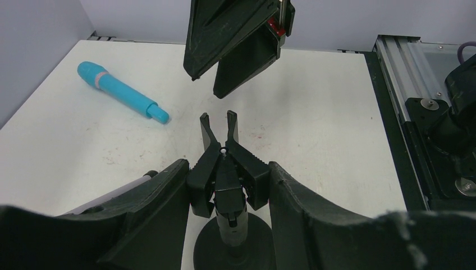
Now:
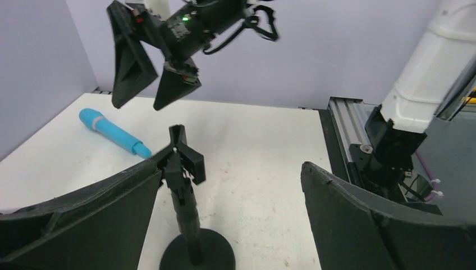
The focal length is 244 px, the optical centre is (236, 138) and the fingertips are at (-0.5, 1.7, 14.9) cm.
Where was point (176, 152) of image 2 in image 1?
[225, 156]
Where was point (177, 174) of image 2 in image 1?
[232, 192]
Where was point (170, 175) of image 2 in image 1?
[223, 195]
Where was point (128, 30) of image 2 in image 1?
out of view
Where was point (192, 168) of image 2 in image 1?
[252, 185]
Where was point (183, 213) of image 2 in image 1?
[232, 232]
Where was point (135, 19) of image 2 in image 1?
out of view
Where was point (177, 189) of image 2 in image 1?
[228, 212]
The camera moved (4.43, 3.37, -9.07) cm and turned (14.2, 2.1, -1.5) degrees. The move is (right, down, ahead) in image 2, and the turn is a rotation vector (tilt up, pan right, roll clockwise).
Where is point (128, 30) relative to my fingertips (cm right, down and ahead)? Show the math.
Same point in image 1: out of view, so can't triangulate
Depth by eye ≈ 28.3 cm
Right of the camera ≈ -12.7 cm
Down from the camera ≈ -12.7 cm
Offset = (right, down, depth) - fingertips = (-12.7, -12.7, 28.3) - (-0.5, 1.7, 14.9) = (-12.2, -14.4, 13.4) cm
Between the fingers? no
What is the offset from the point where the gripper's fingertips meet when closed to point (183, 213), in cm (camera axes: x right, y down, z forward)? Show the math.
Same point in image 1: (232, 232)
Lens distortion: small
Without the rotation = (232, 232) rotated by (-14.2, -2.1, 1.5) degrees = (218, 310)
Parallax in y = 310 - 213 = 97 px
Pixels from centre = 310 - 138 = 172 px
Depth = (focal length · move down - pixels from centre · move ahead) / parallax = (244 · 3.37 - 172 · (-9.07)) / 97 = (822.28 - (-1560.04)) / 97 = 2382.32 / 97 = 24.6 cm
Right of the camera = (x - centre x) · depth / focal length = (183 - 236) · 24.6 / 244 = -5.3 cm
Down from the camera = (y - centre y) · depth / focal length = (213 - 138) · 24.6 / 244 = 7.6 cm
Offset = (right, down, depth) - fingertips = (-5.3, 7.6, 24.6) - (-0.5, 1.7, 14.9) = (-4.8, 5.9, 9.7) cm
Between the fingers? no
